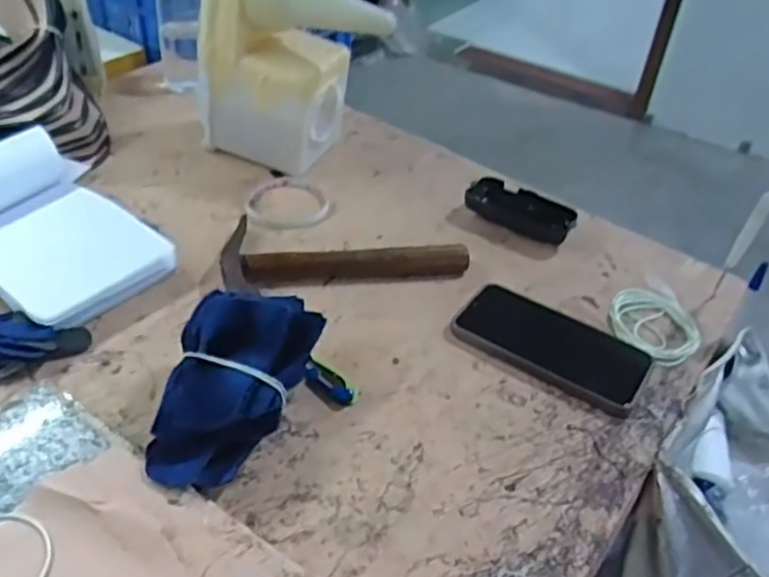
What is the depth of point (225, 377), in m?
0.450
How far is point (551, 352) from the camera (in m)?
0.577
